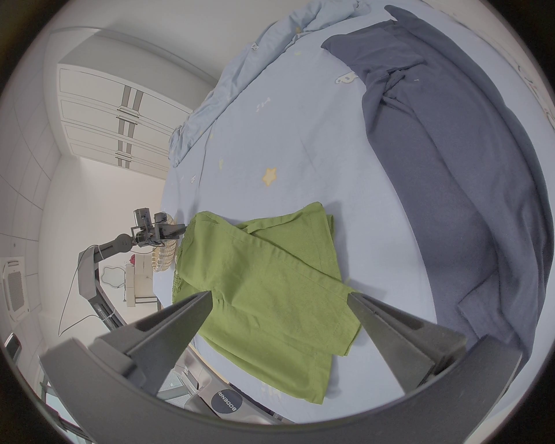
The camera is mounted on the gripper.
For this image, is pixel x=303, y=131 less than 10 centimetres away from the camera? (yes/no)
No.
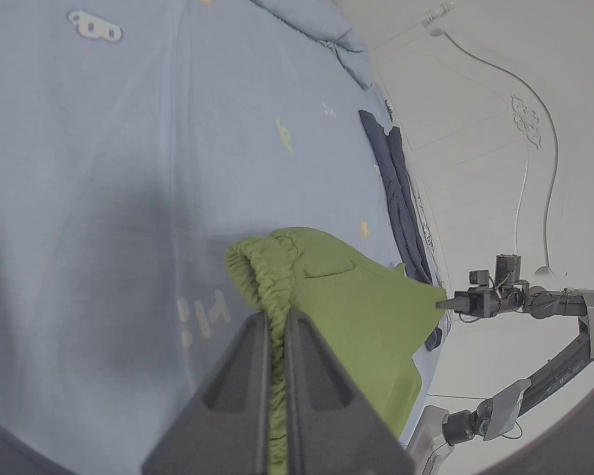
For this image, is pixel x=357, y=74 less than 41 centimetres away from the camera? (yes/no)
No.
